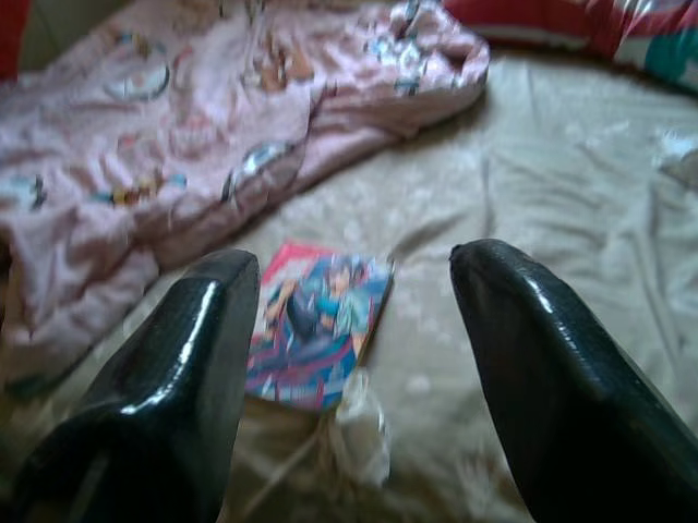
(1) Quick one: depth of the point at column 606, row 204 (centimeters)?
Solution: Depth: 61.7cm.
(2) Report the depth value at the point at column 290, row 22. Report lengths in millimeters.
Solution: It's 1157mm away.
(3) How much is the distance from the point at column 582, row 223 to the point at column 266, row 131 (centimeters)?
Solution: Estimated: 46.9cm.
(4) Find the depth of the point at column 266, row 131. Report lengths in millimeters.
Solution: It's about 655mm away.
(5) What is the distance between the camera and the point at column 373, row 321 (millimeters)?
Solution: 454mm or so.
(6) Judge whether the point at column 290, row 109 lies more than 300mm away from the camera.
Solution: yes
